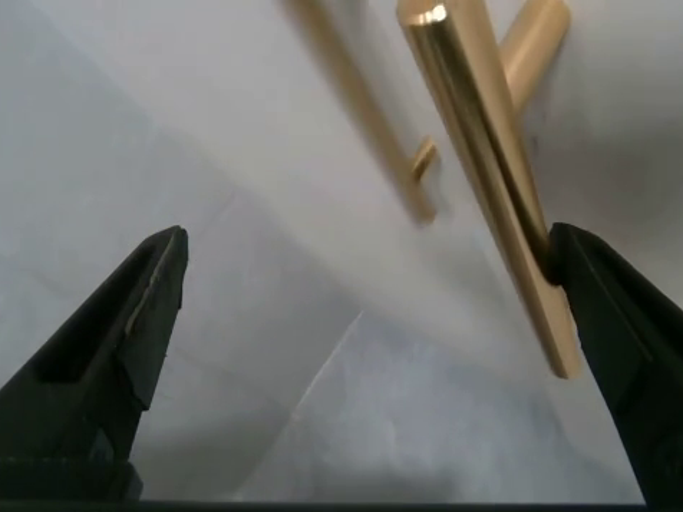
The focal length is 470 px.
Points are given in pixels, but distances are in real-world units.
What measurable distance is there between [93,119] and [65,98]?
29 mm

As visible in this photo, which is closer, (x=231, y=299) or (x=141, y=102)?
(x=141, y=102)

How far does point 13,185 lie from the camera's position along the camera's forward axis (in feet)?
1.354

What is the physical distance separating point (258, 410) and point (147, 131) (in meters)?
0.455

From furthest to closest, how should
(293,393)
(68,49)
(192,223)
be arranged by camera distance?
(293,393), (192,223), (68,49)

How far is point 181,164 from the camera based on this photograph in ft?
1.635

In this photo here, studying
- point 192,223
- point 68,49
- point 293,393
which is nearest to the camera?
point 68,49

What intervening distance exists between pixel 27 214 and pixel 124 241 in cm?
9.2

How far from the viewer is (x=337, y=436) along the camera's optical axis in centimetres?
80.3

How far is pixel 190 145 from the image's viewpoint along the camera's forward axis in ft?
1.601

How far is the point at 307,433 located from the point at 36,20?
0.709 meters

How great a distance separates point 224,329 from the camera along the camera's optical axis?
2.036 ft

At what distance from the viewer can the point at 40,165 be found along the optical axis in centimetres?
41.9

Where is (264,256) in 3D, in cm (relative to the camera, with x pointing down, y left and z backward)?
(0.0, 9.9, -61.2)

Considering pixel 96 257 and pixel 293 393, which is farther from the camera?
pixel 293 393

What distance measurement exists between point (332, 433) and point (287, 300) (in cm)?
28.8

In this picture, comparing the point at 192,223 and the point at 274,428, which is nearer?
the point at 192,223

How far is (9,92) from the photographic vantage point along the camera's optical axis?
0.384 meters

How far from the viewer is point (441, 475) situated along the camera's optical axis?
68.8cm

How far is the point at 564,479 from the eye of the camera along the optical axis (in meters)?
0.609

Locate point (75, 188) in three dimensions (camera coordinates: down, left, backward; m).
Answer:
(-0.065, 0.254, -0.444)

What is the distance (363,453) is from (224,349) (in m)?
0.305

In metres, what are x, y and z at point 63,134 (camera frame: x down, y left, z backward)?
(-0.111, 0.252, -0.421)
